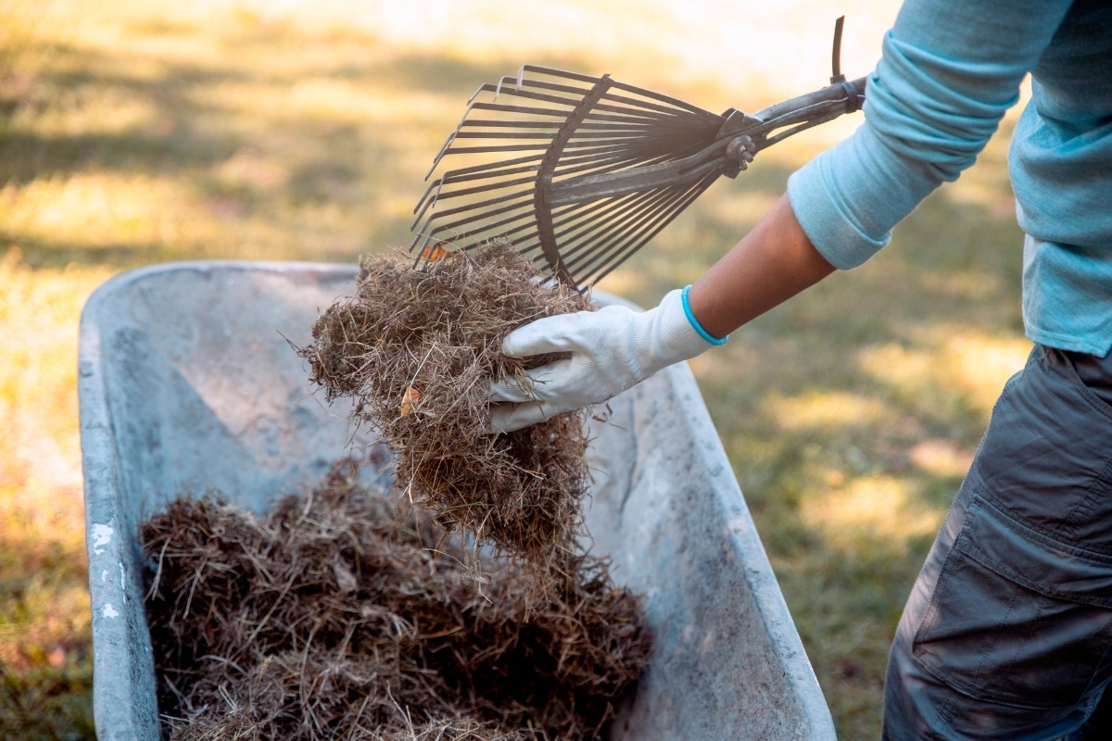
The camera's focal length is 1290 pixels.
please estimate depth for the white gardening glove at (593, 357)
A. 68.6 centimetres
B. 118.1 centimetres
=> B
